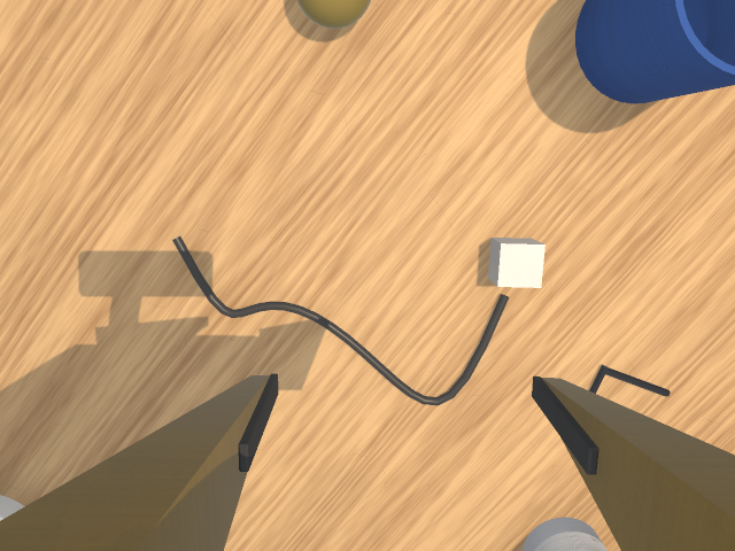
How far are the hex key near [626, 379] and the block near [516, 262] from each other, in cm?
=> From the hex key near [626, 379] to the block near [516, 262] it is 11.9 centimeters.
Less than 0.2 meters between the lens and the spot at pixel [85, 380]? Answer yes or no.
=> No
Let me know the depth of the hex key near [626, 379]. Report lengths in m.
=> The hex key near [626, 379] sits 0.362 meters from the camera.
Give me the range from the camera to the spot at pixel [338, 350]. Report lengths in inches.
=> The distance from the camera to the spot at pixel [338, 350] is 14.3 inches.
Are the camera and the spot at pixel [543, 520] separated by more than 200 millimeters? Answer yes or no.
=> Yes
